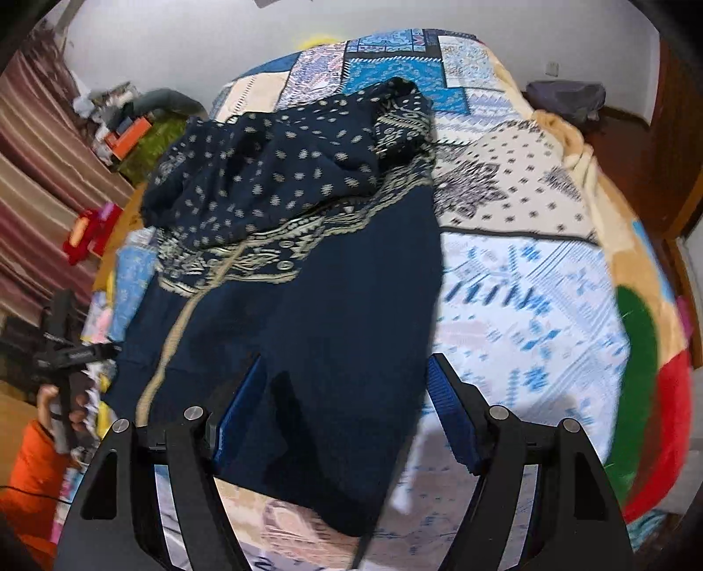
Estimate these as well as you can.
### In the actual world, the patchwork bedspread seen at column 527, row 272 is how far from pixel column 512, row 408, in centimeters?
7.0 cm

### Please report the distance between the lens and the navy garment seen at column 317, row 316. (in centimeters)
14.5 cm

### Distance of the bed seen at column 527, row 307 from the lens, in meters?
0.109 m

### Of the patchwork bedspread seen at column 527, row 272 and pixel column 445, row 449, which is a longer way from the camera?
the patchwork bedspread seen at column 527, row 272

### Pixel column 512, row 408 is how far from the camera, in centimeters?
9.2 cm

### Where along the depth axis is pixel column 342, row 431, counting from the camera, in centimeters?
10.5 cm

